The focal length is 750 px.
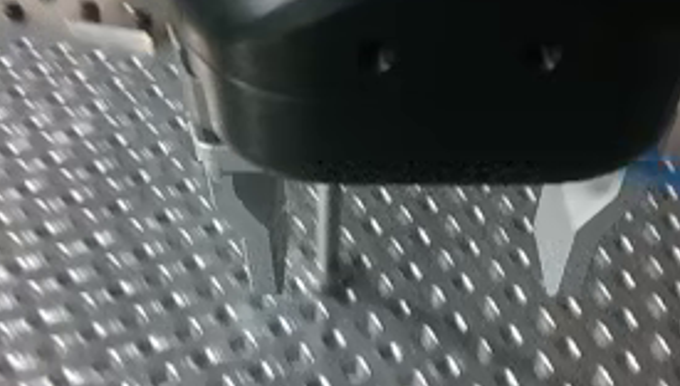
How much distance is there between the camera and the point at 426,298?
0.276 metres

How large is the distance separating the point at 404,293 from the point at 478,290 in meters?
0.028

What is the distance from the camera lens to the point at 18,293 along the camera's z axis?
0.271 m

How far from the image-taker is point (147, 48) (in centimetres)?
39.7

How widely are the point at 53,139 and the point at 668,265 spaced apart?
0.266m

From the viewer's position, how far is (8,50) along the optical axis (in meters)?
0.390

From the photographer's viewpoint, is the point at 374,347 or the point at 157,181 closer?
the point at 374,347

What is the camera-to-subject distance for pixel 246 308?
269mm

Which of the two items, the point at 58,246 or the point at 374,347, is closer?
the point at 374,347

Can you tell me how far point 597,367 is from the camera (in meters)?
0.254

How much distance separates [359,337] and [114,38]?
0.229 meters

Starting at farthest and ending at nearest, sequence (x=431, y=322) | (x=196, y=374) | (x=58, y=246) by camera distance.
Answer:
(x=58, y=246) > (x=431, y=322) > (x=196, y=374)

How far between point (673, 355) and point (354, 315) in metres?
0.113

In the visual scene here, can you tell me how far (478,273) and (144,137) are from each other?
16.1 centimetres

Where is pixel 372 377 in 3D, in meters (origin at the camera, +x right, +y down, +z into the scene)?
(0.011, 0.062, 0.249)

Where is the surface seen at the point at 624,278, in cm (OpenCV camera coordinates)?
(11.1, 3.3, 28.9)

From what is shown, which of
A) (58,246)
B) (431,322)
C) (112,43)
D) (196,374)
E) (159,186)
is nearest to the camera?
(196,374)

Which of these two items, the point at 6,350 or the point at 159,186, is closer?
the point at 6,350

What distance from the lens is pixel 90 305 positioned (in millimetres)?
268

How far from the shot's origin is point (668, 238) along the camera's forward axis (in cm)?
30.5

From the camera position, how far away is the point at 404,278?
28.3cm

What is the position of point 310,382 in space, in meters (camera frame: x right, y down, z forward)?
(-0.010, 0.063, 0.246)

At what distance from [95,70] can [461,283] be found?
0.215m
